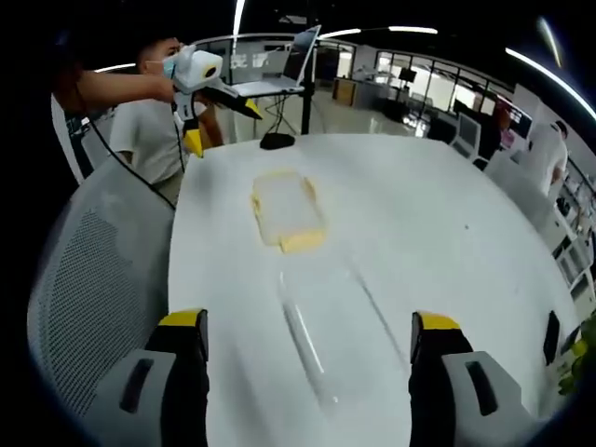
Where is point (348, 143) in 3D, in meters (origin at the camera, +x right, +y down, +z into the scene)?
(0.137, -0.263, 0.578)

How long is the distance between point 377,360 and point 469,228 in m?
0.38

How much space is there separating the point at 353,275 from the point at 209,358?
215 millimetres

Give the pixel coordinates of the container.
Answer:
(287,209)

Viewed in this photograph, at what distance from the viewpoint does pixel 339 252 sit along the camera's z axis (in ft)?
0.94

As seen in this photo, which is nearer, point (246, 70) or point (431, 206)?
point (431, 206)

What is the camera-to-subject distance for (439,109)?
11.248 ft

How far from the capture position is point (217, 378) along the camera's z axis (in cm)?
15.4

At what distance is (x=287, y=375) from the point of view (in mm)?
167

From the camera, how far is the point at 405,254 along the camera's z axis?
0.29 metres

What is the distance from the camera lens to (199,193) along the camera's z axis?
0.37 m

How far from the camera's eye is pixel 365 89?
3744 millimetres

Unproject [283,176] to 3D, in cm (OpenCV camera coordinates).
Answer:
(-4.7, -10.9, 41.5)

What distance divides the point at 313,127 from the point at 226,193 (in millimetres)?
2860

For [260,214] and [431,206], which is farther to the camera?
[431,206]

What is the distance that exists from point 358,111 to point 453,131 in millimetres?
2236

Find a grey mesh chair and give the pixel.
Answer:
[88, 289]

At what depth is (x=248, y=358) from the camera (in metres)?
0.18

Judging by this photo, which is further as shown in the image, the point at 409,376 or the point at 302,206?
the point at 302,206
